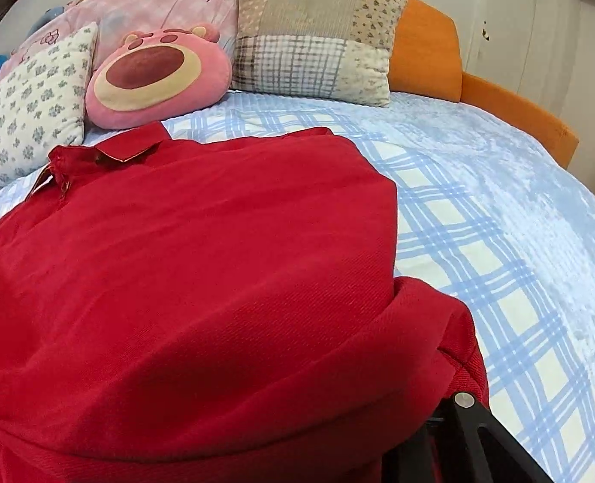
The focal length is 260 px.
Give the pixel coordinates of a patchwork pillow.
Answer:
[311,34]

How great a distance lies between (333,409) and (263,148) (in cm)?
18.0

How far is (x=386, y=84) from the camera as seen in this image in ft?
1.76

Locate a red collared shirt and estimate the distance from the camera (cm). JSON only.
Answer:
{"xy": [179, 270], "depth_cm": 11.4}

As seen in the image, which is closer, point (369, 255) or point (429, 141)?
point (369, 255)

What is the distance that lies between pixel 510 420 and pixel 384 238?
12.1 cm

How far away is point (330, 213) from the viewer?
0.14m

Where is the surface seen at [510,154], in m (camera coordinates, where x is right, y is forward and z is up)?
(0.420, 0.381, 0.188)

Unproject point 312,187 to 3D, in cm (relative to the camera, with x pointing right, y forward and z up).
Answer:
(0.8, 15.6, 3.2)

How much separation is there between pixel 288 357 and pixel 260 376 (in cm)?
1.1

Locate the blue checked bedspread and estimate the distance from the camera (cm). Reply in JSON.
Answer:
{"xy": [500, 236], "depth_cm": 17.6}

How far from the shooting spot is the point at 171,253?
0.399 ft

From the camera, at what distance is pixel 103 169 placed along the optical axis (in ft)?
0.70

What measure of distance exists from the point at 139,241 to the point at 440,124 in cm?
61.4

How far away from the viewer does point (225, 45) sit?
502mm

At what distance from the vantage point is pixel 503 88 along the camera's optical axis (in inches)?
21.56

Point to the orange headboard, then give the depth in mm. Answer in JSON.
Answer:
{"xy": [428, 51], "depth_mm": 606}

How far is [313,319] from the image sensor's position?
0.08 m

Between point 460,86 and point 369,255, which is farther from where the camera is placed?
point 460,86

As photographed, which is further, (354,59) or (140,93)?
(354,59)

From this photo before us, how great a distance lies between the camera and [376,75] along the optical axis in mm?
503
